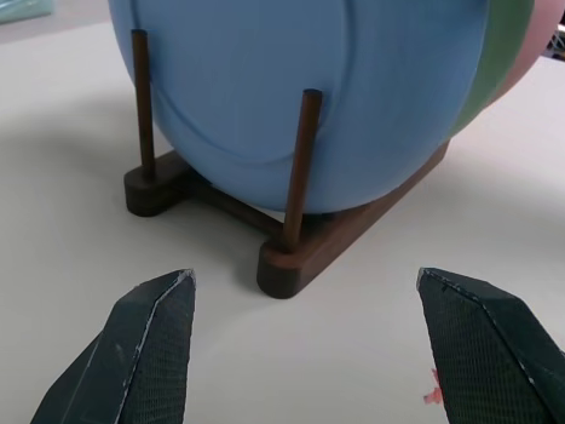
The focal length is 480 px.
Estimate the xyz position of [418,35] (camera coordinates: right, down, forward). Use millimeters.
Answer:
(46, -59, 166)

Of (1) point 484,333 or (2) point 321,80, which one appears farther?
(2) point 321,80

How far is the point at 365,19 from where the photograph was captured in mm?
167

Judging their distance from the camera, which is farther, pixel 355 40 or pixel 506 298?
pixel 355 40

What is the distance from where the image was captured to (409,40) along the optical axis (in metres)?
0.167

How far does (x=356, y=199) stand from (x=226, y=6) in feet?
0.327

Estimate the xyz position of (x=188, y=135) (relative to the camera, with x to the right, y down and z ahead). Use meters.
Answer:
(-0.048, -0.039, 0.246)

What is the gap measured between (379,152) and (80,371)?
15.6cm

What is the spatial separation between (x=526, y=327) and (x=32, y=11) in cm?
63.0

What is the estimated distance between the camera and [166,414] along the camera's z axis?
0.241ft

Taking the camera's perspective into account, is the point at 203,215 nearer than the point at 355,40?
No

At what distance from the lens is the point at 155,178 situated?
270 millimetres

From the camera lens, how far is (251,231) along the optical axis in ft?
0.881

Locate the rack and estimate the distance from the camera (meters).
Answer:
[293, 262], 0.224 meters

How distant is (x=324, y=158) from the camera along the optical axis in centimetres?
20.4

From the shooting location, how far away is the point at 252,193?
24.4 cm

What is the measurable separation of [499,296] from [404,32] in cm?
11.5

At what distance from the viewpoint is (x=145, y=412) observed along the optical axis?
0.064 metres
